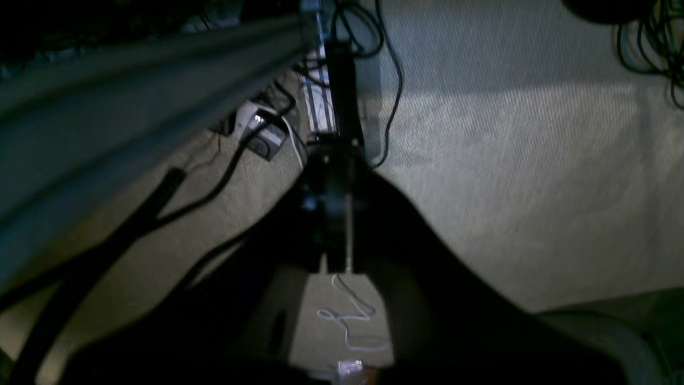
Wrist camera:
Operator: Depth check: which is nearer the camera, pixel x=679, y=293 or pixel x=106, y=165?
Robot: Pixel x=106, y=165
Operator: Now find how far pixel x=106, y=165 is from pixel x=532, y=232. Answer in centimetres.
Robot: 73.0cm
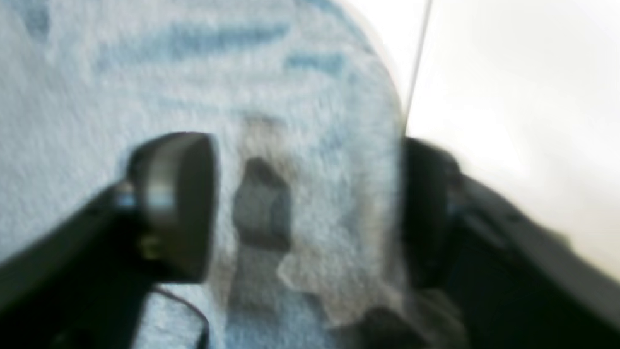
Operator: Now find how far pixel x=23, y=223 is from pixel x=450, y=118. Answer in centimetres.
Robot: 20.1cm
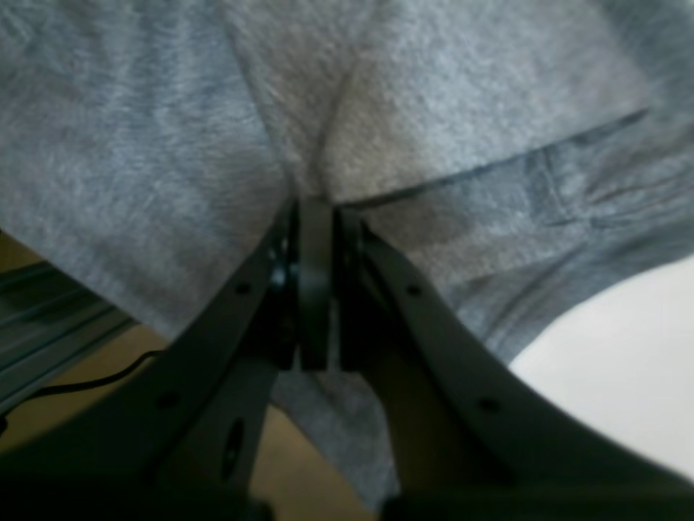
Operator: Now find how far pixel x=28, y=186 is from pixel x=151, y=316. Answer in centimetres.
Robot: 8.5cm
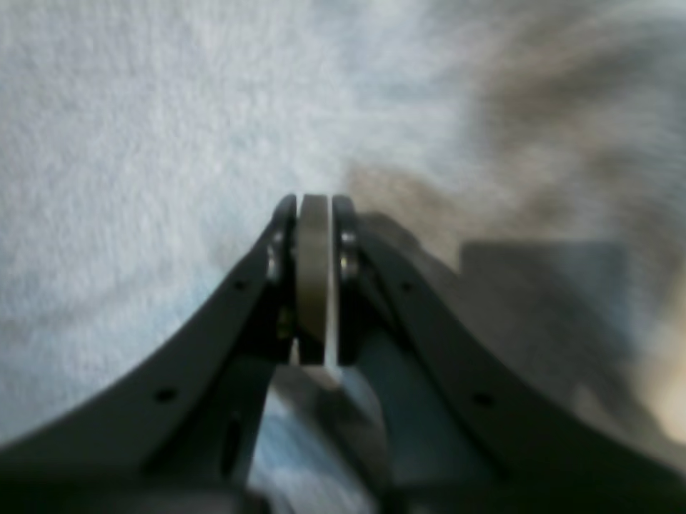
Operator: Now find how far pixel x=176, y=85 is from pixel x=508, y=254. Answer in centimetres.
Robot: 14.2cm
